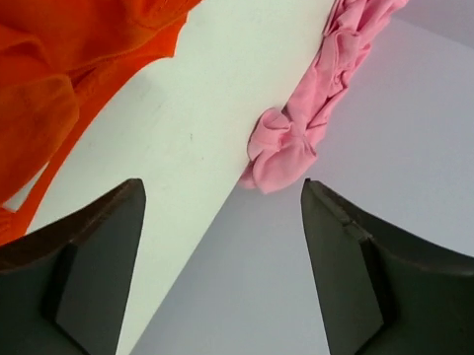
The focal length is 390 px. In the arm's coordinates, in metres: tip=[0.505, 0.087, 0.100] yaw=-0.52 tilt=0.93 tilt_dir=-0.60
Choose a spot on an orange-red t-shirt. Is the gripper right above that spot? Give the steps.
Orange-red t-shirt: at (42, 2)
Going straight down, the gripper lands at: (80, 94)
Error right in the image ≈ -0.007 m
Error up in the image ≈ 0.059 m
Image right, in the arm's axes = (cos(yaw), sin(yaw)) = (cos(-0.52), sin(-0.52)) = (0.868, -0.497)
Image up, in the arm's axes = (-sin(yaw), cos(yaw)) = (0.497, 0.868)
Move = error right × image right + error up × image up = -0.007 × (0.868, -0.497) + 0.059 × (0.497, 0.868) = (0.023, 0.055) m
Goal = tip + move = (0.505, 0.087) + (0.023, 0.055) = (0.528, 0.142) m
Length of the move = √(0.023² + 0.055²) = 0.060 m
Lined up (within 0.02 m)? 0.060 ≥ 0.02, so no
